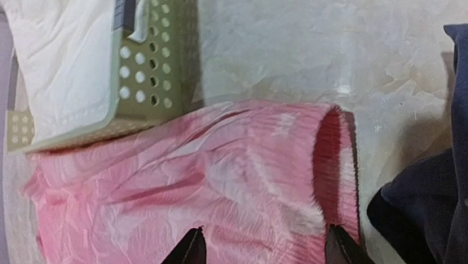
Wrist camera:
Q1. Turning the picture 90 degrees clockwise into portrait, which half would hold the basket near (145, 73), the bottom or top?
A1. top

Q2. Turning the photo upside down by spinning it 180 degrees, on which side would the pink garment near (127, 208) appear, right or left?
A2. right

